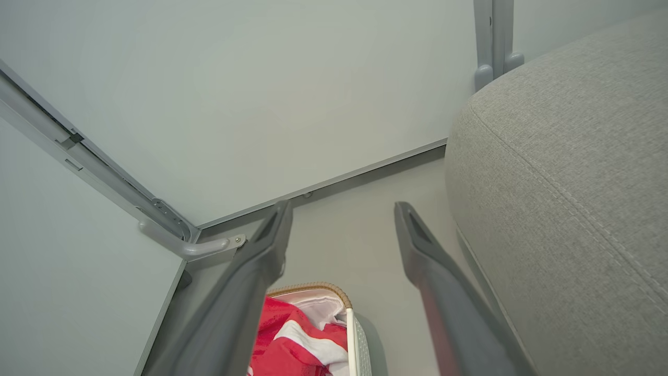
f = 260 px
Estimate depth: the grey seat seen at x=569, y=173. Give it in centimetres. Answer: 20.7 cm
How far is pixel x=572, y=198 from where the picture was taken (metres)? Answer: 0.198 m
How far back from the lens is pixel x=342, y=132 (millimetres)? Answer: 663 mm
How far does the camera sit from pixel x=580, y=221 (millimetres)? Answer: 188 mm
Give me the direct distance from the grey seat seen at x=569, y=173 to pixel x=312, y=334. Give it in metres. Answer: 0.354 m
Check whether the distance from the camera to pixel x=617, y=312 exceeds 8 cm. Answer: Yes
